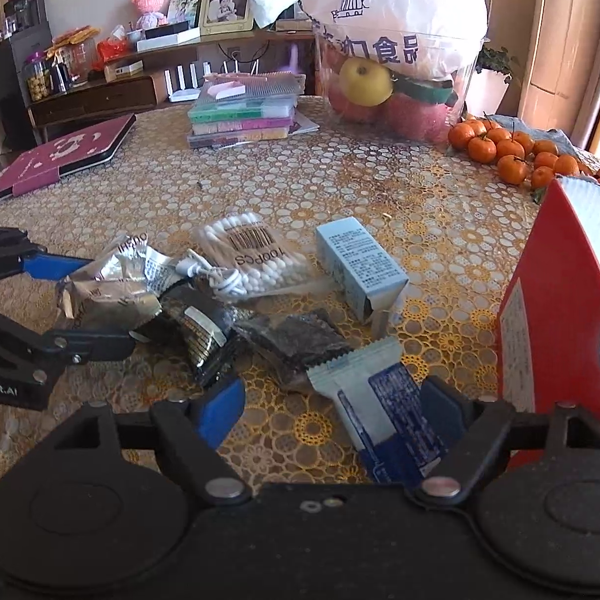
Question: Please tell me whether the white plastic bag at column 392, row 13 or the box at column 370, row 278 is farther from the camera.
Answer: The white plastic bag.

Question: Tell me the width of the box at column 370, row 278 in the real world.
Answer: ~36 millimeters.

